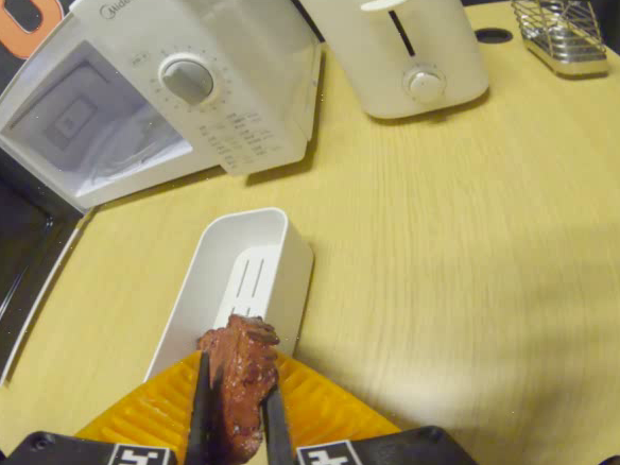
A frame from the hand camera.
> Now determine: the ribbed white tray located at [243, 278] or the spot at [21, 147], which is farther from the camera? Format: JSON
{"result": "spot at [21, 147]"}
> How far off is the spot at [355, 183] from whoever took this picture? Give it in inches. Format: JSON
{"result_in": 10.5}
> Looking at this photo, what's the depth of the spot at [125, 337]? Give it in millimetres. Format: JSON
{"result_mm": 261}
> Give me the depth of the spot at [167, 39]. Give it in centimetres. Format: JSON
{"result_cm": 18.2}
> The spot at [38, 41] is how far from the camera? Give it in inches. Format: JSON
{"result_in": 21.2}
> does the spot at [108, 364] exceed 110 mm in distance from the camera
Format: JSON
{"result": true}
